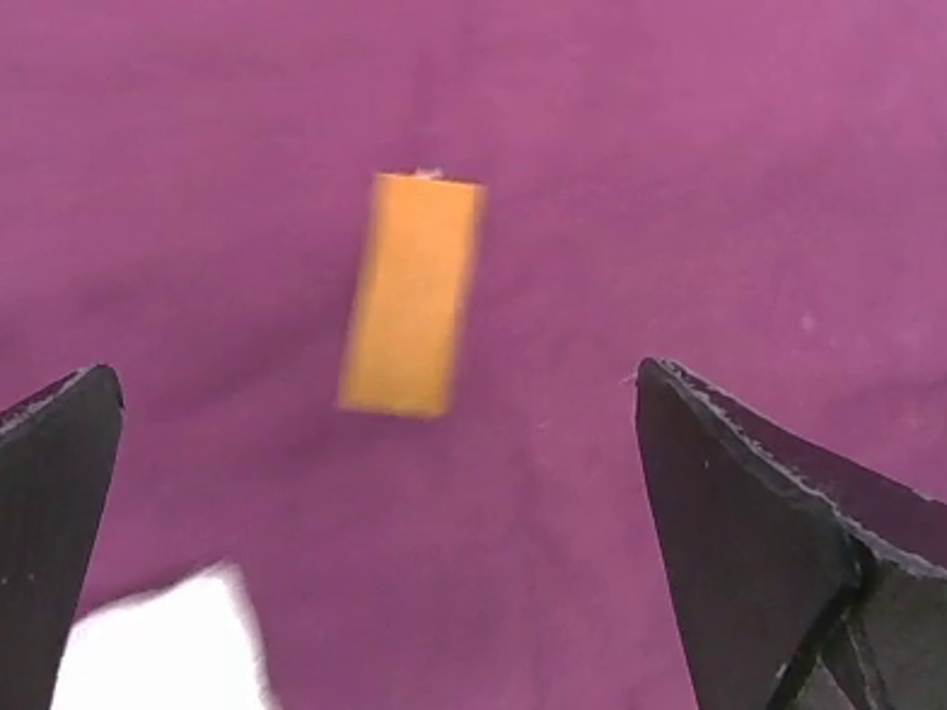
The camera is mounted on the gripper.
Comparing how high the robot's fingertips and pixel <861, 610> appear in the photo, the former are higher.
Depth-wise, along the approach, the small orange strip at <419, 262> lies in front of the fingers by 6 centimetres.
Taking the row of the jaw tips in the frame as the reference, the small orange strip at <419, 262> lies above it.
